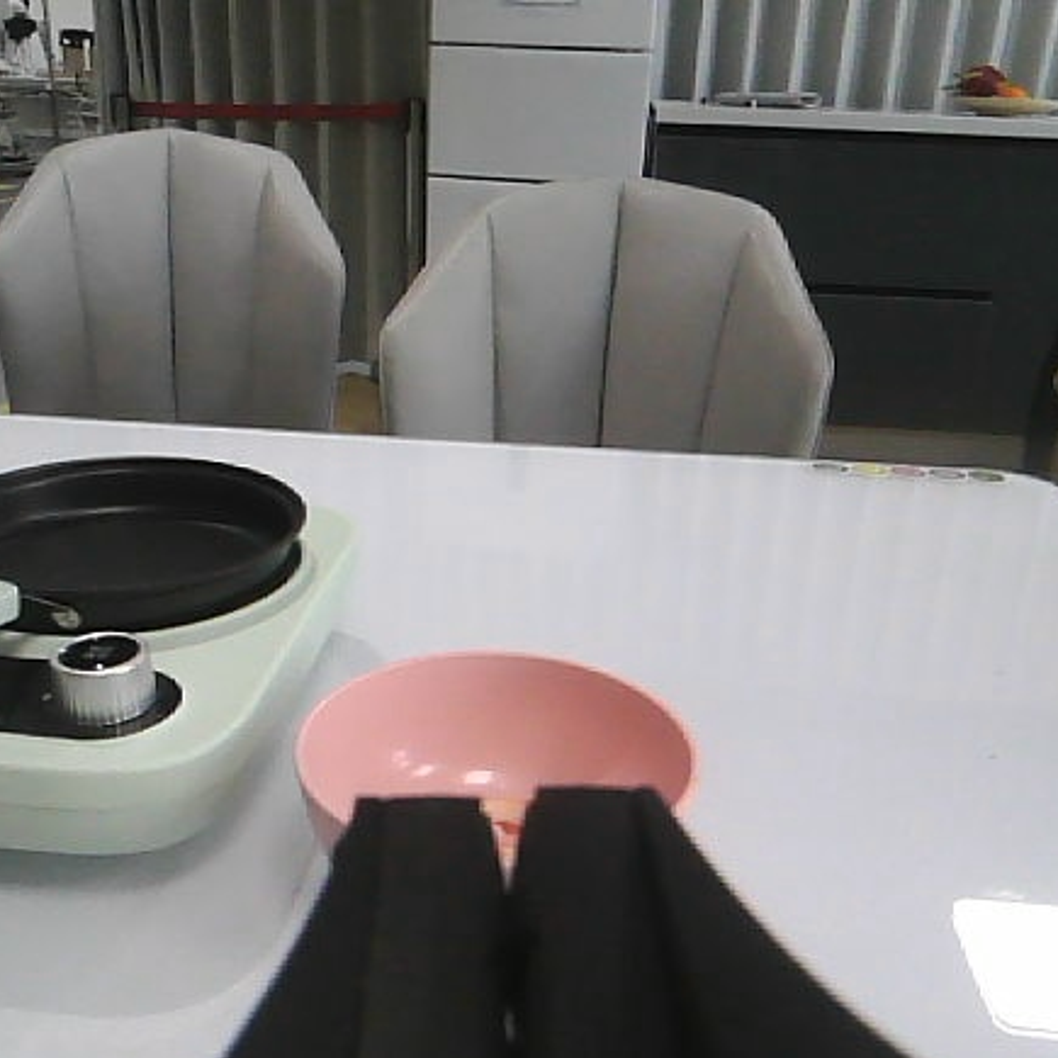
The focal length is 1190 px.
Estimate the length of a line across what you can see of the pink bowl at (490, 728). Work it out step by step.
Actual size ≈ 12.9 cm
Edges: (297, 743), (693, 765)
Apparent size = sqrt((693 - 297)^2 + (765 - 743)^2) = 397 px
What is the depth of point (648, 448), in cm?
133.3
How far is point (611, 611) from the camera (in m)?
0.636
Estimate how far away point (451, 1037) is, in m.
0.077
